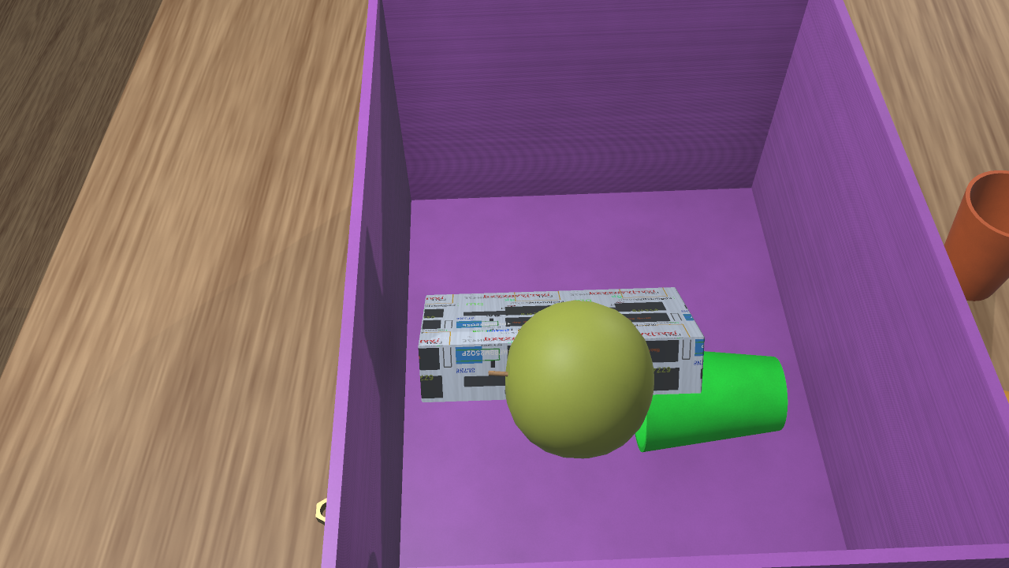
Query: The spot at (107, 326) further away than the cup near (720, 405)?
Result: yes
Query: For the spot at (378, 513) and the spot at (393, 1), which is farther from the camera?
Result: the spot at (393, 1)
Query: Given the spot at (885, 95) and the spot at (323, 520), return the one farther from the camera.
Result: the spot at (885, 95)
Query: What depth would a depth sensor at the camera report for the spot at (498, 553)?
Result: 58.8 cm
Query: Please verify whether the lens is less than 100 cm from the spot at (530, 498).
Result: yes
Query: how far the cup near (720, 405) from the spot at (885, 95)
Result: 41.9 cm
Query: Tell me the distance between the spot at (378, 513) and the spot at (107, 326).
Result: 32.6 cm
